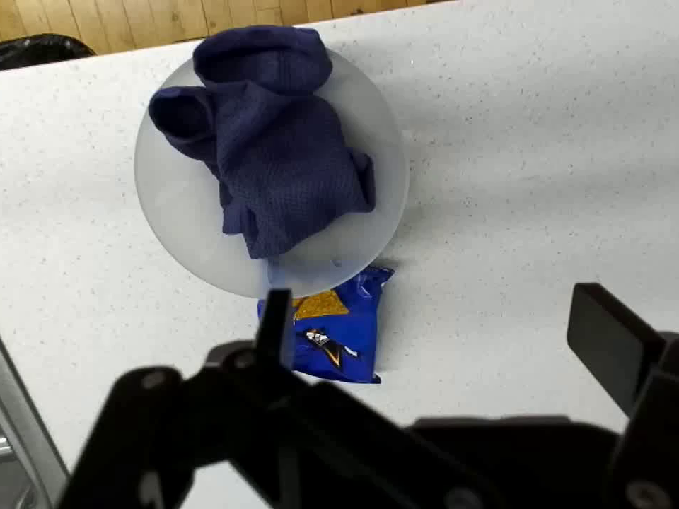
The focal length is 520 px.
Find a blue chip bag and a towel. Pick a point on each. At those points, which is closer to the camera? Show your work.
Blue chip bag: pixel (334, 315), depth: about 48.8 cm
Towel: pixel (250, 122), depth: about 36.4 cm
Compare the depths: 36.4 < 48.8
Answer: towel
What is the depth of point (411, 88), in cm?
44.1
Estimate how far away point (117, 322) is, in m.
0.53
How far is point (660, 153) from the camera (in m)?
0.48
